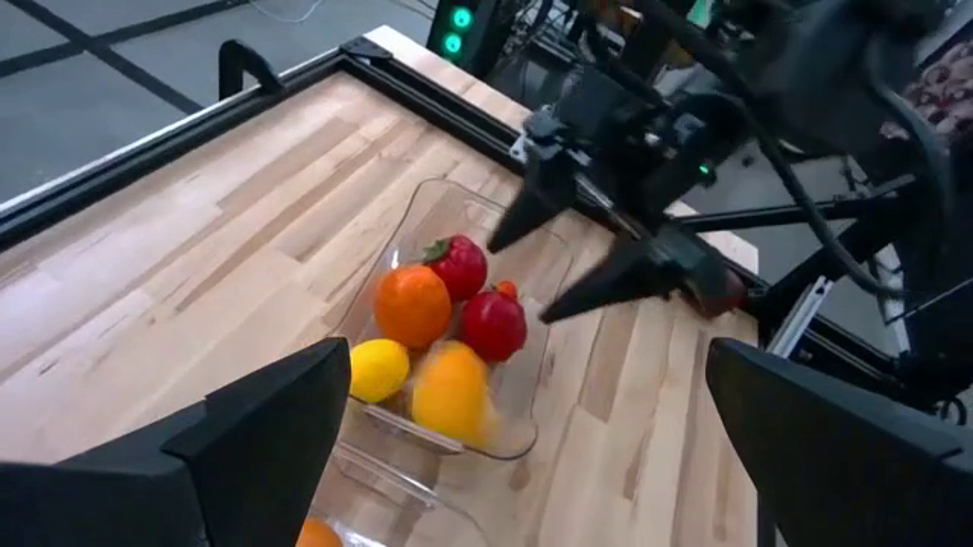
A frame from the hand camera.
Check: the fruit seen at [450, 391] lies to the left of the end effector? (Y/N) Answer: Y.
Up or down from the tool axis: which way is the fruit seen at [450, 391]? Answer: down
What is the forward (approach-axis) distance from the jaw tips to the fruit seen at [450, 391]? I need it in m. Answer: 0.24
